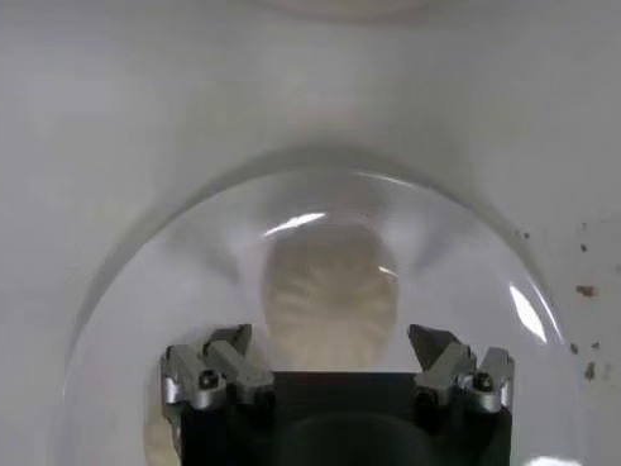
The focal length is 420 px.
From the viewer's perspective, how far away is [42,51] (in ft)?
0.876

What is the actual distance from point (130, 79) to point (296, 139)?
0.115 m

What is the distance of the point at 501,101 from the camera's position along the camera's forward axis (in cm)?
29.2

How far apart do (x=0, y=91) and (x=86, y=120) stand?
56mm

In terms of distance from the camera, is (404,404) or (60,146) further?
(60,146)

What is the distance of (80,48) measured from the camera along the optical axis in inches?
10.60

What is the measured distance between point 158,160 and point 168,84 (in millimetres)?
51

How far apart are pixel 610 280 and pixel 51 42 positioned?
0.414m

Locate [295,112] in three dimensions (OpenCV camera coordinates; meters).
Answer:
(-0.010, -0.081, 0.279)

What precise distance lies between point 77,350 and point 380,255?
0.187 metres

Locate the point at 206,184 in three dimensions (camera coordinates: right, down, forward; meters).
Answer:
(-0.068, -0.032, 0.271)

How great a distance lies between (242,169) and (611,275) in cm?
27.1

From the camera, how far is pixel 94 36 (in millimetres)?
271

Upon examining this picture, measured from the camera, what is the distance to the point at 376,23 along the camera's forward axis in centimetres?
28.7

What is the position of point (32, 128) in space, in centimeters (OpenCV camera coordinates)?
(-17.8, -6.7, 26.3)

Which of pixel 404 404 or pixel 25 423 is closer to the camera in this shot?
pixel 404 404

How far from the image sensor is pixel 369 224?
0.261 meters

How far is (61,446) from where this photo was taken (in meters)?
0.234

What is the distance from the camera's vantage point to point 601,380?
0.287m

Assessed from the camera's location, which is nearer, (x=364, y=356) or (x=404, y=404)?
(x=404, y=404)

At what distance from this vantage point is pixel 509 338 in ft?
0.876
